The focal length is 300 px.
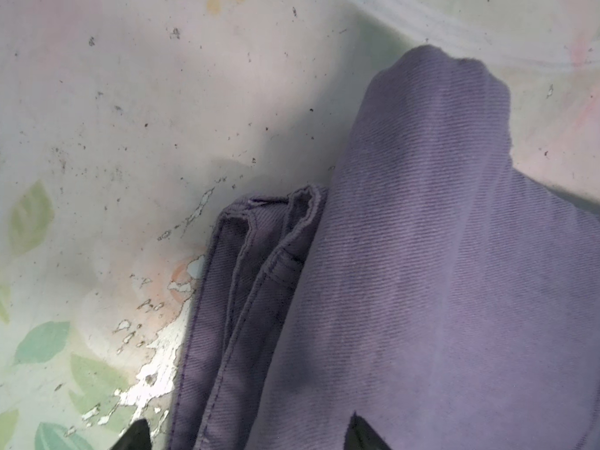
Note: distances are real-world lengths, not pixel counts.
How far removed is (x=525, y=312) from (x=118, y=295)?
221mm

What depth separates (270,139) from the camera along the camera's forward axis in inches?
6.16

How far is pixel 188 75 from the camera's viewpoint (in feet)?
0.460

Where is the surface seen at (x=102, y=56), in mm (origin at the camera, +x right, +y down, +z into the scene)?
(-88, -70, 125)

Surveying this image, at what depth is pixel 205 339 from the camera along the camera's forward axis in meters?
0.138

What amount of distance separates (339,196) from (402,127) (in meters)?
0.034

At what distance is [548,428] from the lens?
0.208m

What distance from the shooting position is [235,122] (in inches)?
5.87

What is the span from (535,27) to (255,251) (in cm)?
21.9

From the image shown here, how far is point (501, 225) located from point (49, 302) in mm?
231

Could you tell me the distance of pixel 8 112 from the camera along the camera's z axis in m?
0.110

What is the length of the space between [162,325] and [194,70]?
4.58 inches

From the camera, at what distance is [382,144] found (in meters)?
0.128

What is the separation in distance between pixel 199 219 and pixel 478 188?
0.136m

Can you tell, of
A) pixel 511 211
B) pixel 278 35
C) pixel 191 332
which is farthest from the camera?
pixel 511 211

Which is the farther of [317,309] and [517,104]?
[517,104]

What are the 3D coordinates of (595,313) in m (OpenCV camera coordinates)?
(0.179, 0.053, 0.215)

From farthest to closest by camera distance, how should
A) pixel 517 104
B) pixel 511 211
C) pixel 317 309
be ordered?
pixel 517 104 → pixel 511 211 → pixel 317 309

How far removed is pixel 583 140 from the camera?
244mm

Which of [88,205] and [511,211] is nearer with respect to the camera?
[88,205]

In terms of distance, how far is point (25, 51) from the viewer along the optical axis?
114 mm

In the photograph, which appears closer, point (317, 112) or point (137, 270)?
point (137, 270)

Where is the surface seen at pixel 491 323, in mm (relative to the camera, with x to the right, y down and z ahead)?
(101, 51, 178)
